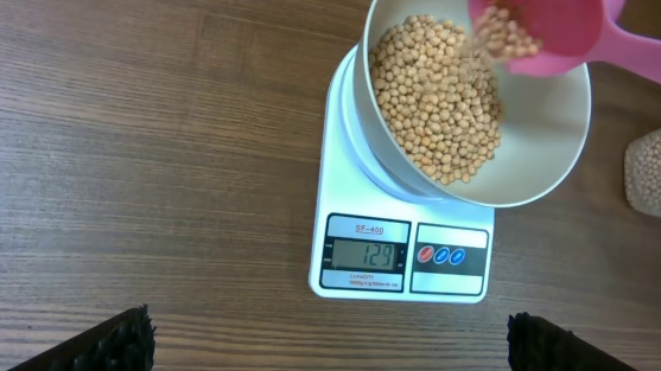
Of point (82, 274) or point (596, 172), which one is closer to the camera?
point (82, 274)

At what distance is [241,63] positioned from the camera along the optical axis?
11.80 inches

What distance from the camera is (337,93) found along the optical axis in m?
0.29

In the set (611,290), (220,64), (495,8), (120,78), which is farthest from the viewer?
(611,290)

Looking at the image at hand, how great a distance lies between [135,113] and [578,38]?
0.897ft

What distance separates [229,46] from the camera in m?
0.30

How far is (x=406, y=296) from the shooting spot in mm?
294

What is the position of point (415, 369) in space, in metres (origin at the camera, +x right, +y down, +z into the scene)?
(0.069, 0.148, 0.303)

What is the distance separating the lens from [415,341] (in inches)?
12.06

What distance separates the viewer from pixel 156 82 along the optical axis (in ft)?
0.92

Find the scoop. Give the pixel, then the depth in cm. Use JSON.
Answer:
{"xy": [553, 30], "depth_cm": 20.0}

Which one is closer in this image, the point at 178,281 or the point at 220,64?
the point at 178,281

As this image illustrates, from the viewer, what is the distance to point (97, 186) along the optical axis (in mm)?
260

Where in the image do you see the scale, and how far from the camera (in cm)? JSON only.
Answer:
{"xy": [401, 257], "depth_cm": 29.4}

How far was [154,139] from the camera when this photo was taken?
0.27 meters

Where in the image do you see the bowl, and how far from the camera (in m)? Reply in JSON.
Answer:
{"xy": [553, 148], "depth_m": 0.265}

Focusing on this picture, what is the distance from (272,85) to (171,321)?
0.19m

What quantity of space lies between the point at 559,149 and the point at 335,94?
16.4cm

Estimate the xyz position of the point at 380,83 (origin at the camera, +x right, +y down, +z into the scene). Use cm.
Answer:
(3.4, -7.0, 26.7)

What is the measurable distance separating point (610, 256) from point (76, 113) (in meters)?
0.48
